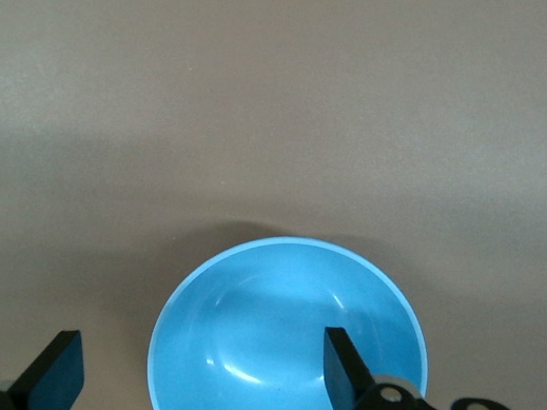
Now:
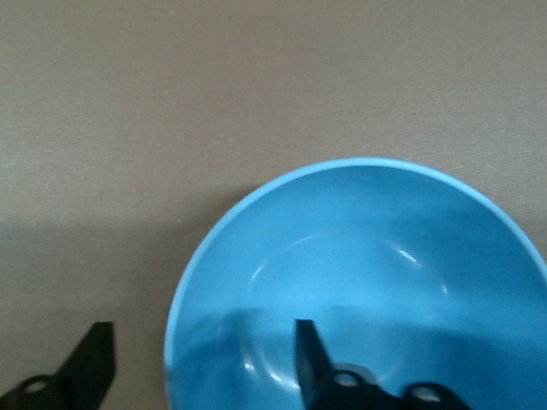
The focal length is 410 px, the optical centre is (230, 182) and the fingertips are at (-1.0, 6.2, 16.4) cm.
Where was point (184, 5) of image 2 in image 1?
[202, 65]
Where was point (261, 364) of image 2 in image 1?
[218, 360]
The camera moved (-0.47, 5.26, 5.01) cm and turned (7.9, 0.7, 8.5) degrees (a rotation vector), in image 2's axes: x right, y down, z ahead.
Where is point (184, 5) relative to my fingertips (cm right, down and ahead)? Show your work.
In image 1: (202, 65)
Lens distortion: small
Corrected for the turn = (202, 65) rotated by (-7.9, -0.7, -8.5) degrees = (185, 129)
Shift in y = 129 - 5 = 124 px
Pixels from centre = 129 - 182 = -53 px
Depth = (focal length * move down - pixels from centre * move ahead) / shift = (410 * 5.26 - (-53) * 5.01) / 124 = (2156.6 - (-265.53)) / 124 = 2422.13 / 124 = 19.5 cm
Right of the camera = (x - centre x) * depth / focal length = (184 - 230) * 19.5 / 410 = -2.2 cm
Down from the camera = (y - centre y) * depth / focal length = (5 - 182) * 19.5 / 410 = -8.4 cm
From the fingertips = (right, down, depth) - fingertips = (-2.2, -8.4, 19.5) - (-1.0, 6.2, 16.4) = (-1.2, -14.6, 3.1) cm
Would closing now pinch that exact spot? no
